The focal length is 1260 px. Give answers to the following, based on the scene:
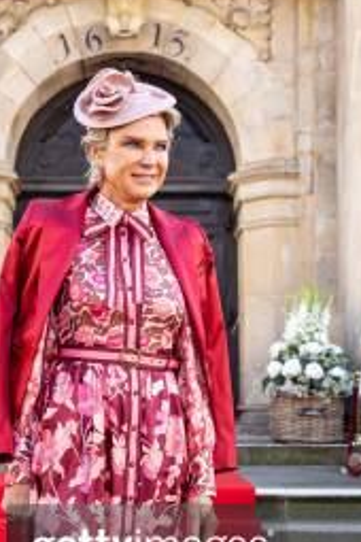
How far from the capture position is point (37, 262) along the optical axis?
10.4ft

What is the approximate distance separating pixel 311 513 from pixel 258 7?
23.5 ft

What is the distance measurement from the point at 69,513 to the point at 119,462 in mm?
176

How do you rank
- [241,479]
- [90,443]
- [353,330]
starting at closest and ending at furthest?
[90,443] → [241,479] → [353,330]

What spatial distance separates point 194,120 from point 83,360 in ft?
39.0

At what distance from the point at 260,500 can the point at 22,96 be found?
21.8ft

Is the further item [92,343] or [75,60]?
[75,60]

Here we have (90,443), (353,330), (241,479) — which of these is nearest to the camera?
(90,443)

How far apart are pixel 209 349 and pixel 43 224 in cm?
55

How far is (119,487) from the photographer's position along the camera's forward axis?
3.07 m

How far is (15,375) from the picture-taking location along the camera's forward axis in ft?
10.4

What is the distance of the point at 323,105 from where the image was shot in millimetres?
14248

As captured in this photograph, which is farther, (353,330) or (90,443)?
(353,330)

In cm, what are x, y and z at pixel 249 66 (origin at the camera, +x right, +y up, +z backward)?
(77, 229, -1442)

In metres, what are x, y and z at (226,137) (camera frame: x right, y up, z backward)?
(0.52, 1.54, -14.74)

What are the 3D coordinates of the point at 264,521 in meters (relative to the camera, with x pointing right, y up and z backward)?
(0.62, -1.84, -9.17)

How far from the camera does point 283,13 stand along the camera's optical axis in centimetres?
1465

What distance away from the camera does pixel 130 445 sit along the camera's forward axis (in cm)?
306

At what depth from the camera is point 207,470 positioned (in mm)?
3237

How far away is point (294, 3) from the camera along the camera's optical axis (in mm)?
14667

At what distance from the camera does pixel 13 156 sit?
47.7 feet

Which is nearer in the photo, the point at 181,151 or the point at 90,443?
the point at 90,443

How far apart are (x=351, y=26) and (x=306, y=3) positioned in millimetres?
1221
